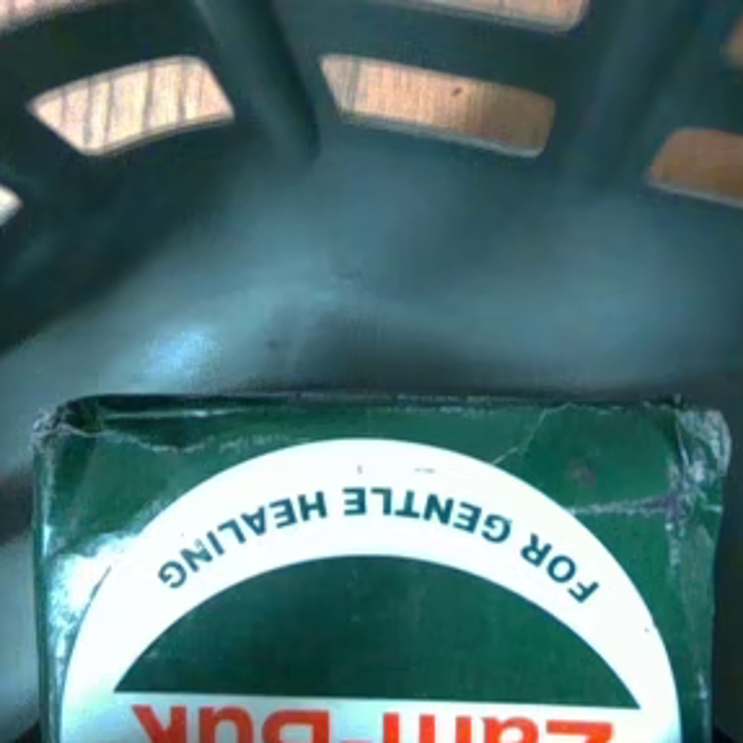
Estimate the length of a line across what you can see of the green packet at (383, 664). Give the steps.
True size ≈ 6.1 cm
Endpoints: (42, 664), (708, 664)
Size in the image = 708 - 42 = 666 px
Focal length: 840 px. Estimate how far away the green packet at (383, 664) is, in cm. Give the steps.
Distance = focal length × true size / size in the image = 840 × 6.1 / 666 = 7.7 cm
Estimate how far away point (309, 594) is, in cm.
7.5
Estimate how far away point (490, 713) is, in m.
0.074
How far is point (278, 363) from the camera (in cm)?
13.2
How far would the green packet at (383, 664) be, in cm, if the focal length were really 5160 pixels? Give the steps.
Distance = focal length × true size / size in the image = 5160 × 6.1 / 666 = 47.3 cm
